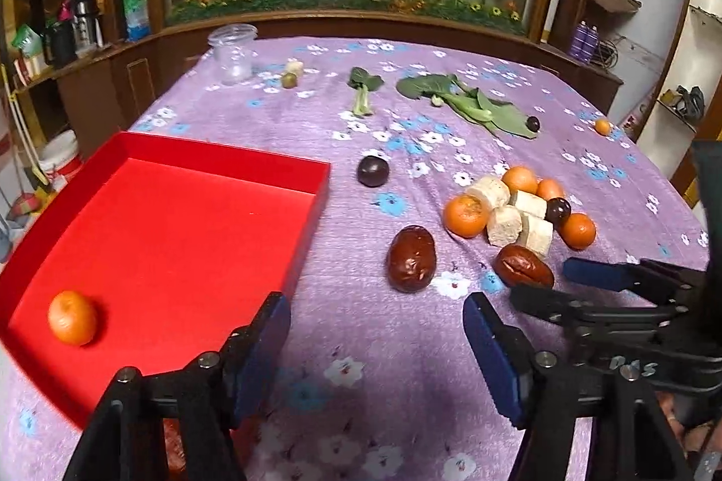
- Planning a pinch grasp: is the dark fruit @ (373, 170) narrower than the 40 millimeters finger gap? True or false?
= true
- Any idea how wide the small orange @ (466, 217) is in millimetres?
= 35
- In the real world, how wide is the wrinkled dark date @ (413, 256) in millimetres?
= 31
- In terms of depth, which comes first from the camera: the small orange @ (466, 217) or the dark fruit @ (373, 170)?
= small orange
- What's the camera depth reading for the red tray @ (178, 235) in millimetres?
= 200
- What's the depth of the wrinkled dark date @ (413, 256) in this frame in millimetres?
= 187
